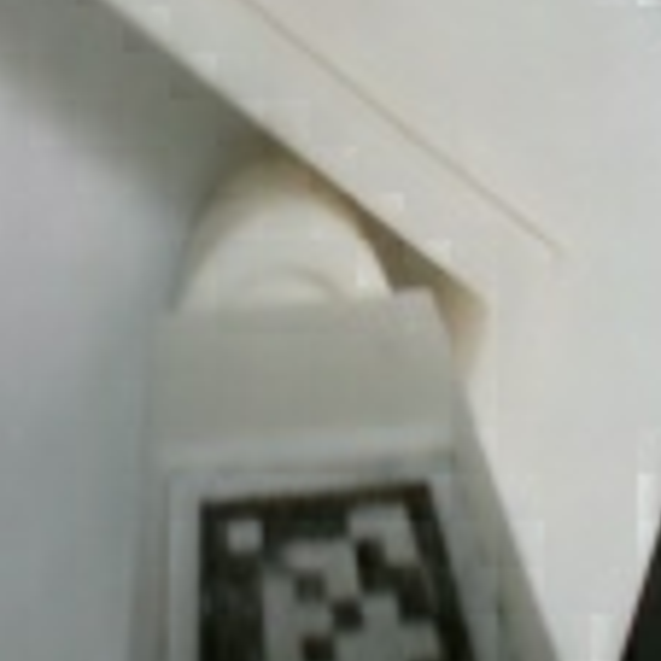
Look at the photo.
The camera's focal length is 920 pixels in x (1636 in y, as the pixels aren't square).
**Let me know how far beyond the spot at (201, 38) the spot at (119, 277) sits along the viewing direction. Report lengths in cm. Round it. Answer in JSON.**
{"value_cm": 3}

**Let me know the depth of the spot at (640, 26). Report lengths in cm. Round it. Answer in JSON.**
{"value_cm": 11}

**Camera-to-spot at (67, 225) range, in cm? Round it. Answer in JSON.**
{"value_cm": 13}

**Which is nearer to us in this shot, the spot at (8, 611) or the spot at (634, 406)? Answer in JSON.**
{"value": "spot at (634, 406)"}

